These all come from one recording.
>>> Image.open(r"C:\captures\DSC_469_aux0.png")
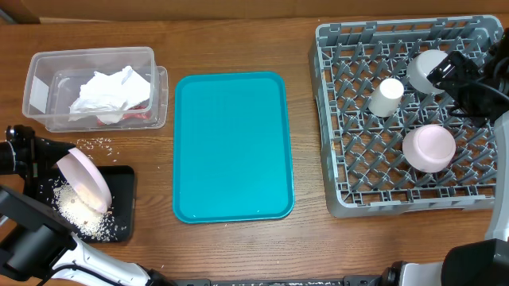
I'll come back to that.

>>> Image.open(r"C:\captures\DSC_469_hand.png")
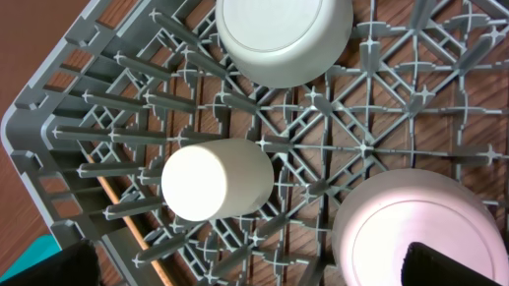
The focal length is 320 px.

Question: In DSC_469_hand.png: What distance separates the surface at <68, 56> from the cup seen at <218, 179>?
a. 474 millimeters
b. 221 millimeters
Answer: b. 221 millimeters

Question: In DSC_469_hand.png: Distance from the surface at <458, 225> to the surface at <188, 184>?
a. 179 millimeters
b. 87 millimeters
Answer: a. 179 millimeters

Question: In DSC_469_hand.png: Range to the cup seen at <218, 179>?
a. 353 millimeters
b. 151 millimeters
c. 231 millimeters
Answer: c. 231 millimeters

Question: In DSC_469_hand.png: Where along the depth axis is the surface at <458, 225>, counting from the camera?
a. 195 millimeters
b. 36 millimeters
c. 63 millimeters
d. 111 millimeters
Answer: a. 195 millimeters

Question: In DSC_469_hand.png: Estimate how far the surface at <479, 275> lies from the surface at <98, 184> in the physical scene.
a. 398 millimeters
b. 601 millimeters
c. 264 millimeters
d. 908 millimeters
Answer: a. 398 millimeters

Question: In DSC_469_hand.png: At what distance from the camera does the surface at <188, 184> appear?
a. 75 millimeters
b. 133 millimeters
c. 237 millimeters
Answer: c. 237 millimeters

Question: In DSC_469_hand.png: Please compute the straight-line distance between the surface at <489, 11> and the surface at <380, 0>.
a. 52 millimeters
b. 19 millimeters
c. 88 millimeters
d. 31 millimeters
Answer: c. 88 millimeters

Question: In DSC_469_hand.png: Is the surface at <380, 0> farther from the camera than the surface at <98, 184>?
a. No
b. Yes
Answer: a. No

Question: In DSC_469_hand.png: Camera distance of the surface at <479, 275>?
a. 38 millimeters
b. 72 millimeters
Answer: b. 72 millimeters

